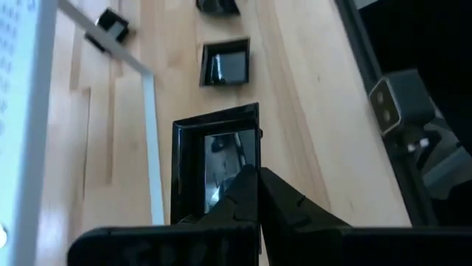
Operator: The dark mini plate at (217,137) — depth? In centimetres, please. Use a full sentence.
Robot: The distance between the lens and the dark mini plate at (217,137) is 13.1 cm.
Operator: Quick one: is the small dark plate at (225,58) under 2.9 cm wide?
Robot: No
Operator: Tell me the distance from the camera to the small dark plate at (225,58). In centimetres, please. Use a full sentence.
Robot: In this image, the depth of the small dark plate at (225,58) is roughly 30.8 cm.
